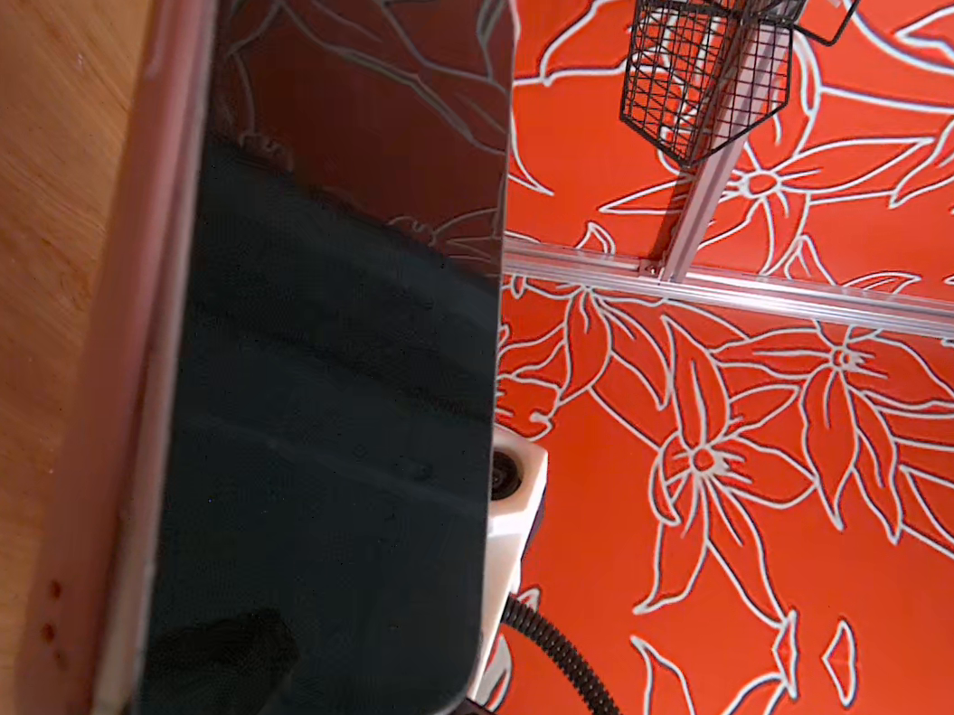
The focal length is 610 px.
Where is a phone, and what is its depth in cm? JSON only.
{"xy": [259, 597], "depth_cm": 7.5}
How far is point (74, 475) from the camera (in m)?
0.067
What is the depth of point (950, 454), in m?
0.787
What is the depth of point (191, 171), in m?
0.067
